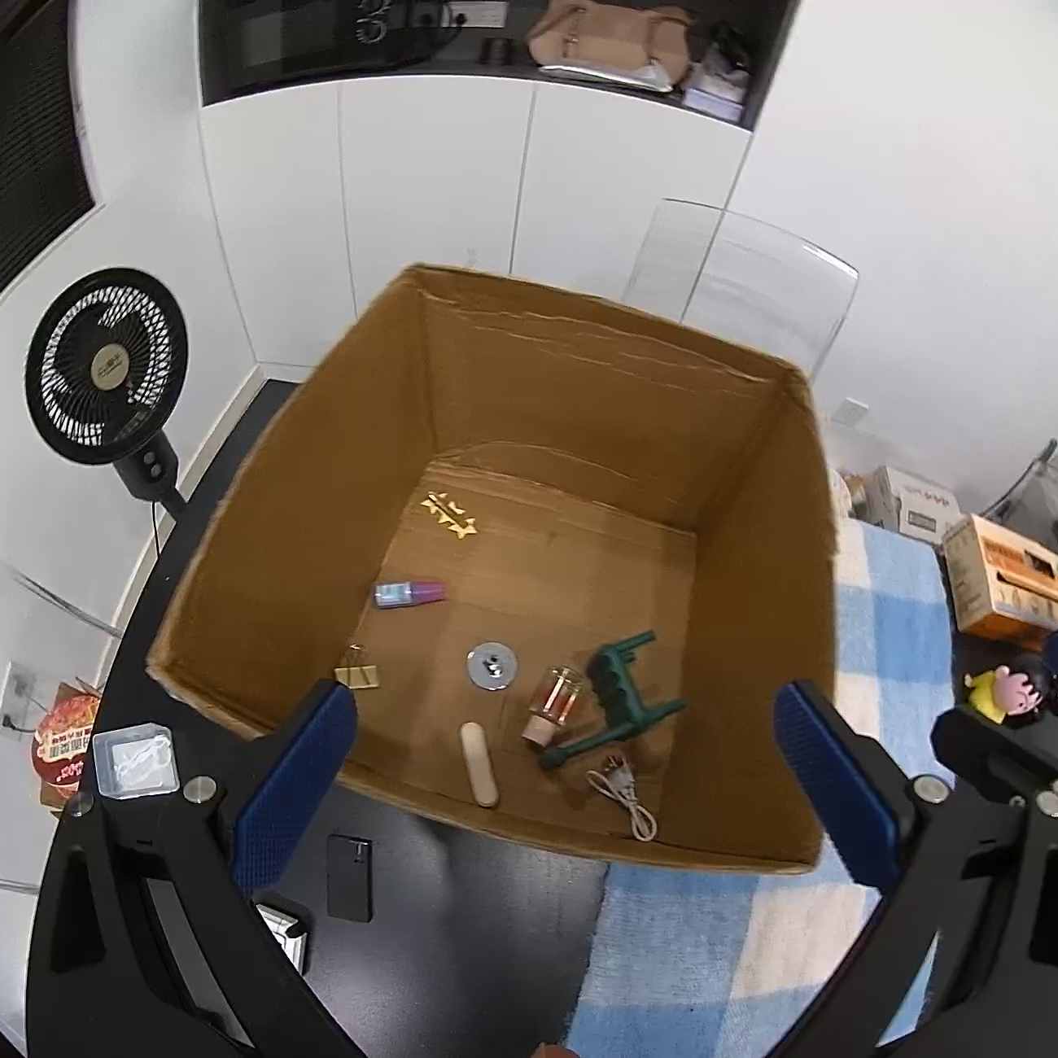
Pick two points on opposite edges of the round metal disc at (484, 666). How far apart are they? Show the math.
Actual size ≈ 3.9 cm
Edges: (466, 666), (517, 666)
Apparent size = 517 − 466 = 51 px
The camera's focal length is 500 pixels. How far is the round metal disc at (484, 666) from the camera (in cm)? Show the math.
Distance from the camera = focal length × actual size / apparent size = 500 × 3.9 / 51 = 38.2 cm
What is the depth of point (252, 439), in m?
0.46
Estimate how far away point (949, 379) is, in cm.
103.8
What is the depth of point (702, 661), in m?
0.35
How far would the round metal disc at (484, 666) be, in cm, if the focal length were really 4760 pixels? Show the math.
Distance from the camera = focal length × actual size / apparent size = 4760 × 3.9 / 51 = 364.0 cm
